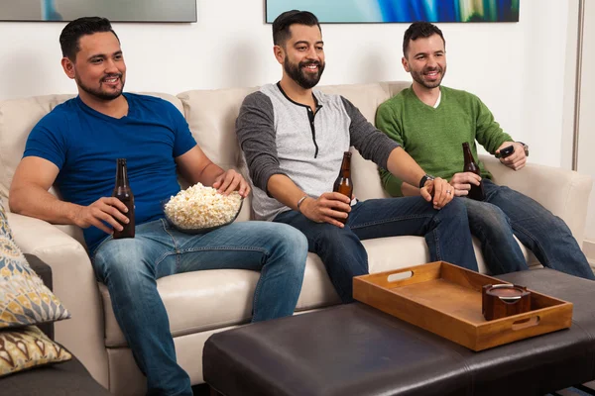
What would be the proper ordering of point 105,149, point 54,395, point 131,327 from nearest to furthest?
1. point 54,395
2. point 131,327
3. point 105,149

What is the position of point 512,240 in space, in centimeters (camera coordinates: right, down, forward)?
(77, 15, 278)

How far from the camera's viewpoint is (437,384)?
5.03 feet

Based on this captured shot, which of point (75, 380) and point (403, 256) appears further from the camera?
point (403, 256)

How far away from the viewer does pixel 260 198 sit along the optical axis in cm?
287

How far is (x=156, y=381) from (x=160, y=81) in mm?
1416

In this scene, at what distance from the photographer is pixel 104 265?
221 centimetres

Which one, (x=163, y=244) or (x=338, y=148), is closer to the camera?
(x=163, y=244)

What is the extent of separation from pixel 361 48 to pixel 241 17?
0.64 m

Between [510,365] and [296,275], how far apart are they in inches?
35.0

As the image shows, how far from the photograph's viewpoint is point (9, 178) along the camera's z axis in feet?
8.55

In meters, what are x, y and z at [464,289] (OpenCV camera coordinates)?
(0.45, 0.25, 2.07)

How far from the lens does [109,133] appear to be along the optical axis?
2604mm

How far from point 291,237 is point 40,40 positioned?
1270 millimetres

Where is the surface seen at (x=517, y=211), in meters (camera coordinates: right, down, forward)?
(0.85, 0.05, 2.99)

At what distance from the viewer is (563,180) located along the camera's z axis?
3.01 meters

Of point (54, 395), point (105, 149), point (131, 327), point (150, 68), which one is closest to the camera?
point (54, 395)

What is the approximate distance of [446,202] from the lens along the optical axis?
2764 millimetres

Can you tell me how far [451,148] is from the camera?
3.26 meters

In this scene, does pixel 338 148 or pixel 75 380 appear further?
pixel 338 148

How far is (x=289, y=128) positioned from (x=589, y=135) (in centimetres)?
199

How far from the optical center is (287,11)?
3.24m

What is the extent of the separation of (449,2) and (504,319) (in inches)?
97.5
